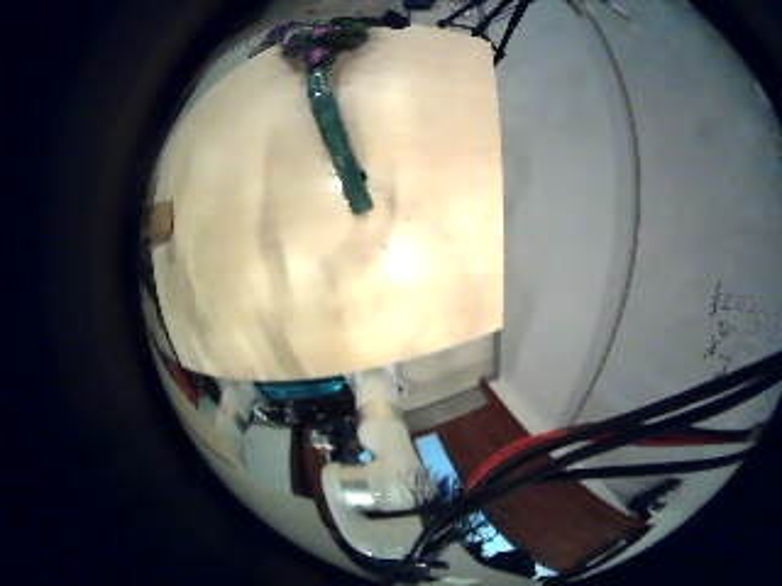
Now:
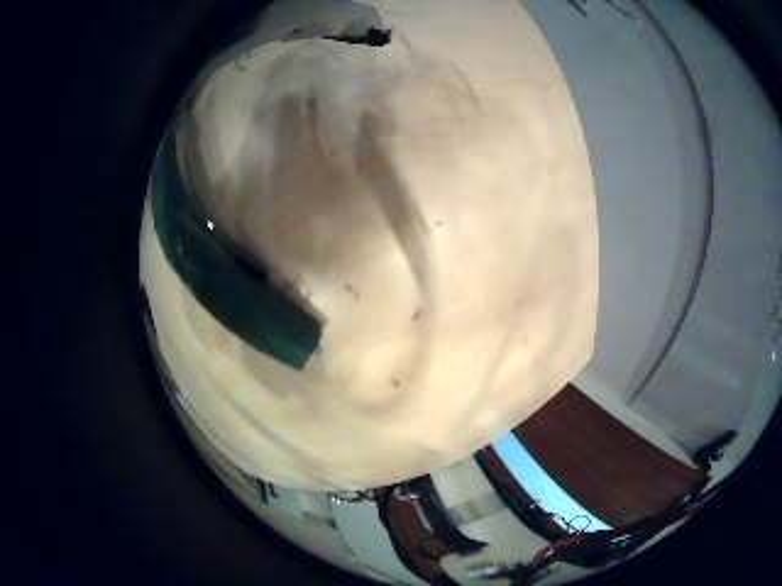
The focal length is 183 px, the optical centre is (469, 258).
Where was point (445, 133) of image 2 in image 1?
[437, 167]
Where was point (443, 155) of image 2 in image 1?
[434, 173]
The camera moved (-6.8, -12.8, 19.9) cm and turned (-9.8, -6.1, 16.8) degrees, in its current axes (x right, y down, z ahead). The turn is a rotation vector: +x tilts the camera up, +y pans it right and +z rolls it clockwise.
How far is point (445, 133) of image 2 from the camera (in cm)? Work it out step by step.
Match in image 1: (437, 167)
Lens distortion: too large to triangulate
Depth by eye ≈ 9.5 cm
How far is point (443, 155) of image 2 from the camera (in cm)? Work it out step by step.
Match in image 1: (434, 173)
Lens distortion: too large to triangulate
Depth by eye ≈ 9.8 cm
